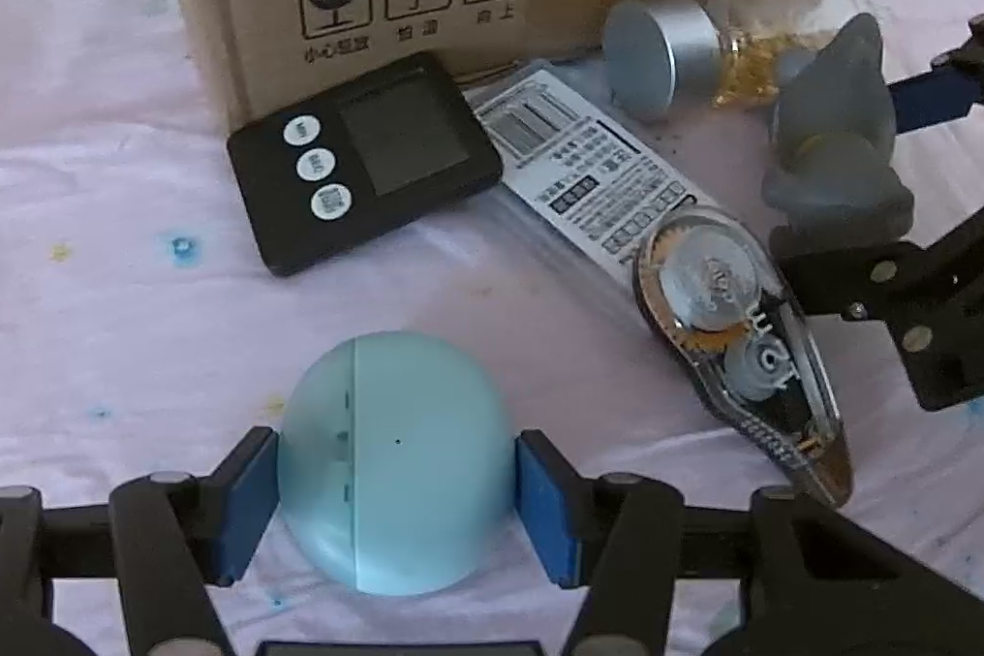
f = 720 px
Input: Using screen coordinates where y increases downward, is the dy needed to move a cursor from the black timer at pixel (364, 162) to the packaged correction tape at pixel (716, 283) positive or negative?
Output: positive
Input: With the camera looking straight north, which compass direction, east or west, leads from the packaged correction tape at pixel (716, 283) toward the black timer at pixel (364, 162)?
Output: west
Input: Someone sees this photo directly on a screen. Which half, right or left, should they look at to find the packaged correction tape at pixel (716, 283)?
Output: right
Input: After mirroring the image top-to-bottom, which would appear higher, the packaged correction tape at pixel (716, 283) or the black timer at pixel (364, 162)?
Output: the packaged correction tape
